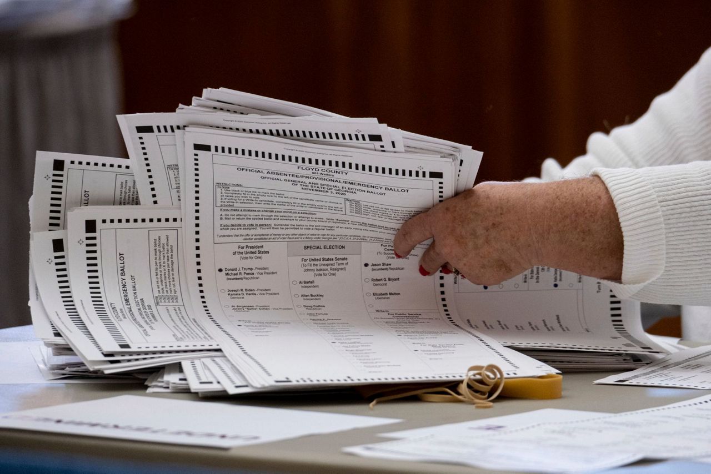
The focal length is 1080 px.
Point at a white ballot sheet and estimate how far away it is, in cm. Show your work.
Position in the image: (320, 263)
Edge pixels: (186, 164), (542, 372)
Span in the image = √((542 - 186)² + (372 - 164)²) = 412 px
True span ≈ 33.6 cm
Depth = focal length · true span / span in the image = 1080 · 33.6 / 412 = 88.1 cm
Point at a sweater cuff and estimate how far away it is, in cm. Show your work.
Position in the image: (635, 228)
Edge pixels: (627, 167), (644, 286)
Span in the image = √((644 - 627)² + (286 - 167)²) = 120 px
True span ≈ 9.3 cm
Depth = focal length · true span / span in the image = 1080 · 9.3 / 120 = 83.7 cm
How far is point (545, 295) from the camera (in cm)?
92.9
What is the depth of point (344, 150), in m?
0.879
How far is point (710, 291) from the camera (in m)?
0.861
